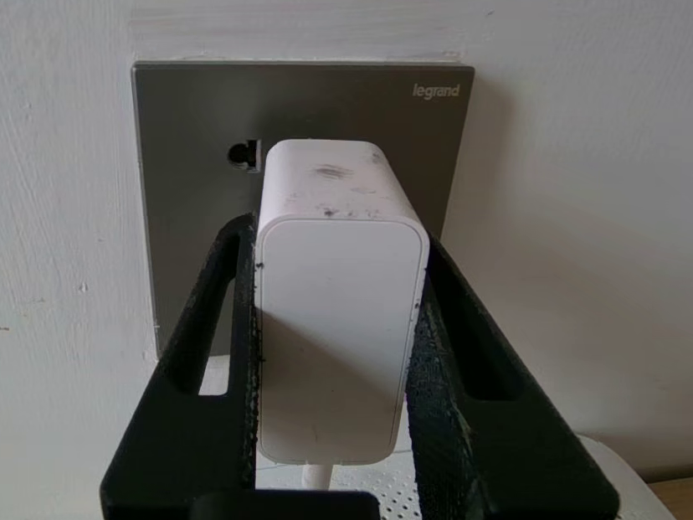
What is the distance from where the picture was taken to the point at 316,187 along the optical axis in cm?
10.5

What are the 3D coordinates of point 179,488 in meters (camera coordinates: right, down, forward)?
(-0.021, 0.029, 0.067)

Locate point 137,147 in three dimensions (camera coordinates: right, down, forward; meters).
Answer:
(-0.052, -0.028, 0.130)

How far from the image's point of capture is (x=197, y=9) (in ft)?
0.40

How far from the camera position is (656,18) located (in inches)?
6.08

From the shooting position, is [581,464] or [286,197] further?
[286,197]

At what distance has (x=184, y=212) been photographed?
5.37 inches

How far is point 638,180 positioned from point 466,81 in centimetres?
7.5

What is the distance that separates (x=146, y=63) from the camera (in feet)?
0.39

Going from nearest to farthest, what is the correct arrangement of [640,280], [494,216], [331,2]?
[331,2]
[494,216]
[640,280]

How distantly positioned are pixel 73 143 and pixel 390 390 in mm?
96

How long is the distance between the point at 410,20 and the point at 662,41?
0.240ft

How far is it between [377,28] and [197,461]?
0.11m

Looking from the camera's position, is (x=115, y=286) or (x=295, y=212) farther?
(x=115, y=286)

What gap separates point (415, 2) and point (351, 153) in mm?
42

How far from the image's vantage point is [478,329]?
0.323 feet

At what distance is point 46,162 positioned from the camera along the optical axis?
0.419 ft

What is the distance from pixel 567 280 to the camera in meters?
0.20

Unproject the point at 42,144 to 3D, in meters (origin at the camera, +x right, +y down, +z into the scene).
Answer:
(-0.075, -0.029, 0.125)

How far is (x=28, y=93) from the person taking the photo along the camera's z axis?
0.12 meters

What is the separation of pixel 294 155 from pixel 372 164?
0.02 meters

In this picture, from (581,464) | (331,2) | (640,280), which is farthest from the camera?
(640,280)
